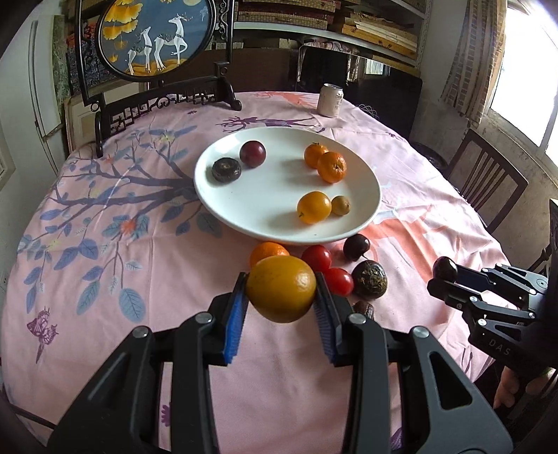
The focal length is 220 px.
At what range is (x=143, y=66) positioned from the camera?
32.1cm

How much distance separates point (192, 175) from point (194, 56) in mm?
375

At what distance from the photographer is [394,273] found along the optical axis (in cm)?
22.4

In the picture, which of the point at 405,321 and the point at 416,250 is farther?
the point at 416,250

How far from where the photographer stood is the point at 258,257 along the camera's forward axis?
0.189 meters

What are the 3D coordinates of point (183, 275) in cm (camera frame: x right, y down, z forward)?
(-9.5, 4.9, 19.7)

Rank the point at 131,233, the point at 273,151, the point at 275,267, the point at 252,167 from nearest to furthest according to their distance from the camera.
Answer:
1. the point at 275,267
2. the point at 131,233
3. the point at 252,167
4. the point at 273,151

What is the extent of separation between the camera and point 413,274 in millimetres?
224

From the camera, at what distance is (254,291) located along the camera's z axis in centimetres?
10.1

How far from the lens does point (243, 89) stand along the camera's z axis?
1.029 metres

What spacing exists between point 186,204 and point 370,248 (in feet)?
0.776

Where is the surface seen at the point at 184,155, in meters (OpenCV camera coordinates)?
(-0.164, -0.123, 0.336)

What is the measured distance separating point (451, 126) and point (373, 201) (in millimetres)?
1514

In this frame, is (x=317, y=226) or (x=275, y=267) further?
(x=317, y=226)

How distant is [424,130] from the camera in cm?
127.0

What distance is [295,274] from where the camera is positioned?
10.3 centimetres

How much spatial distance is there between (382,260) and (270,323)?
0.151 m
